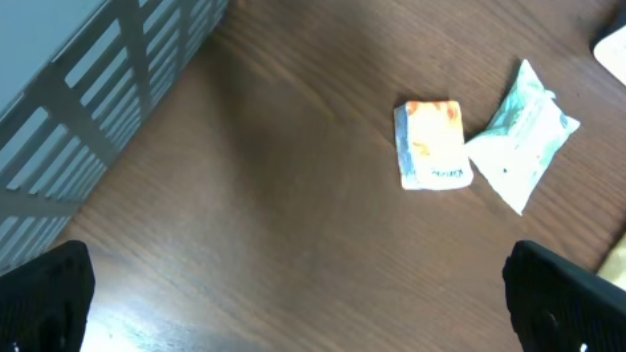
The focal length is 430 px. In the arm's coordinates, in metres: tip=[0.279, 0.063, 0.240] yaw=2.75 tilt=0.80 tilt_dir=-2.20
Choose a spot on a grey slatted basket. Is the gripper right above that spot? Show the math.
Grey slatted basket: at (113, 73)
Spot straight below the gripper: (214, 258)
Offset right in the image ~ -0.058 m
Offset up in the image ~ 0.071 m
Image right, in the arm's axes = (cos(yaw), sin(yaw)) = (cos(2.75), sin(2.75)) = (-0.924, 0.382)
Image up, in the arm's axes = (-sin(yaw), cos(yaw)) = (-0.382, -0.924)
Move = offset right * image right + offset up * image up = -0.058 * (-0.924, 0.382) + 0.071 * (-0.382, -0.924) = (0.026, -0.088) m
Target = tip + move = (0.279, 0.063) + (0.026, -0.088) = (0.305, -0.025) m
Distance to move = sqrt(0.026**2 + (-0.088)**2) = 0.092 m
Lined up (within 0.02 m)? 0.092 >= 0.02, so no
